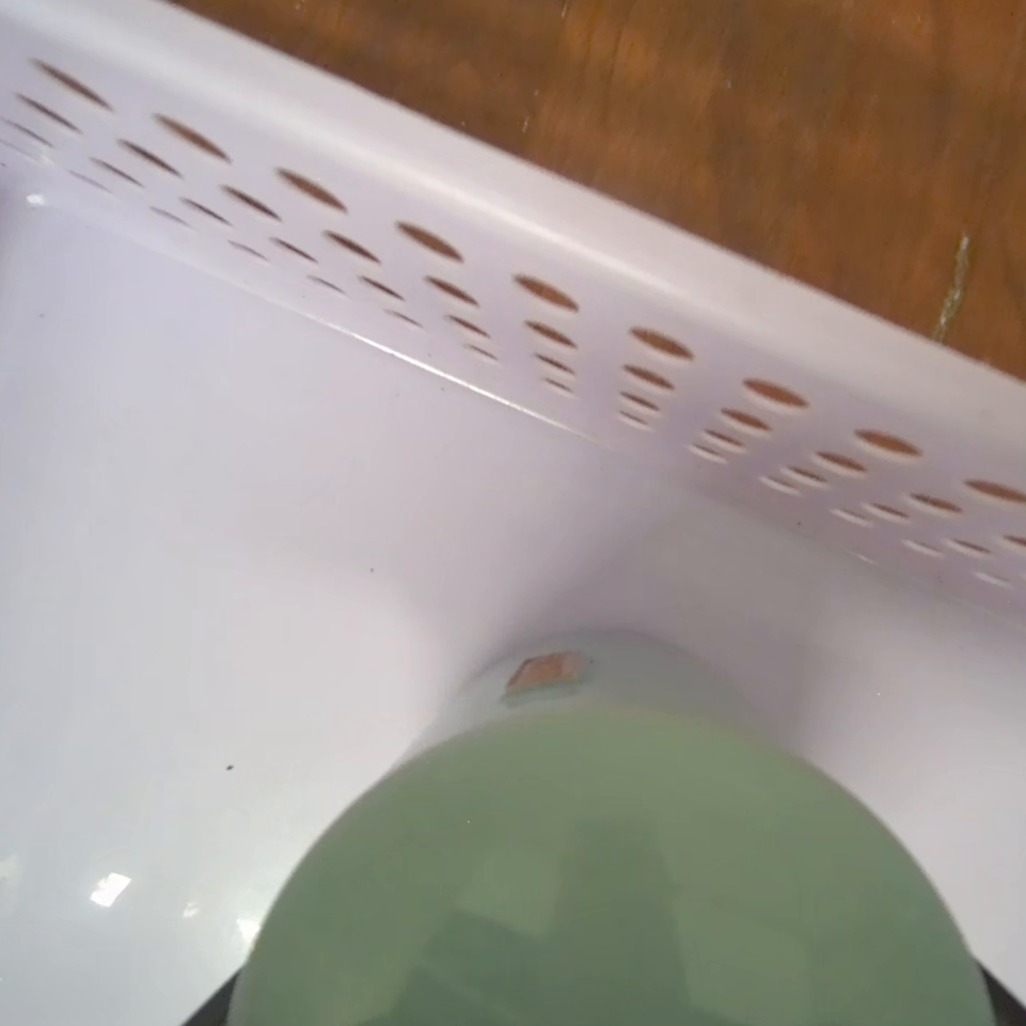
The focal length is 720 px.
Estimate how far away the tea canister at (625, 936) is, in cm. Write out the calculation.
True size ≈ 6.7 cm
Edges: (257, 936), (962, 936)
Size in pixels = 962 - 257 = 705 px
Depth = focal length · true size / size in pixels = 720 · 6.7 / 705 = 6.8 cm
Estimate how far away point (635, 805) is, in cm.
6.7
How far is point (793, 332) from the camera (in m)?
0.07
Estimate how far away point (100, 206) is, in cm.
13.7
